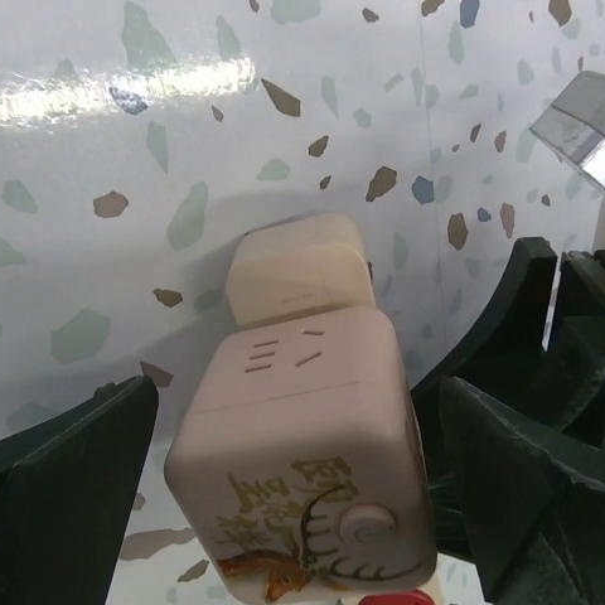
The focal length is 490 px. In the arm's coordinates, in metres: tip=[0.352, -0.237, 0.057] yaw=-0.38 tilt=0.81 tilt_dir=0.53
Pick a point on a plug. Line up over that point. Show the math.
Plug: at (303, 441)
Spot straight below the gripper: (231, 345)
Gap right in the picture ≈ -0.022 m, after correcting for the viewing angle (in raw pixels, the point is right of the landing spot)
Gap up in the picture ≈ 0.006 m, after correcting for the viewing angle (in raw pixels, the point is below the landing spot)
Picture right, in the arm's axes = (cos(yaw), sin(yaw)) = (cos(-0.38), sin(-0.38)) = (0.929, -0.371)
Picture up, in the arm's axes = (-sin(yaw), cos(yaw)) = (0.371, 0.929)
Move = gap right × picture right + gap up × picture up = -0.022 × (0.929, -0.371) + 0.006 × (0.371, 0.929) = (-0.018, 0.014) m
Goal = tip + move = (0.352, -0.237) + (-0.018, 0.014) = (0.334, -0.223) m
Length of the move = √((-0.018)² + 0.014²) = 0.023 m
Lined up before moving (within 0.02 m)? 0.023 ≥ 0.02, so no
